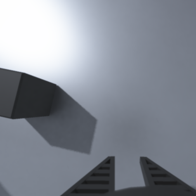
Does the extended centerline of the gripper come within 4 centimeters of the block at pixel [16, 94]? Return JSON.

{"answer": false}

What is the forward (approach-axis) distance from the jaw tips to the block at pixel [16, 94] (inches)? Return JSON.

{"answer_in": 0.9}

